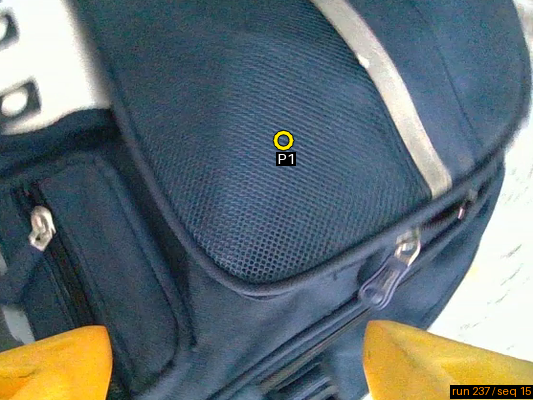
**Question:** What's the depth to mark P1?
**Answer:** 0.148 meters

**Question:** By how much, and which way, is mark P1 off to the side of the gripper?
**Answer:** right 0.019 meters

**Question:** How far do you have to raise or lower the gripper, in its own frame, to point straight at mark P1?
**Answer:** up 0.031 meters

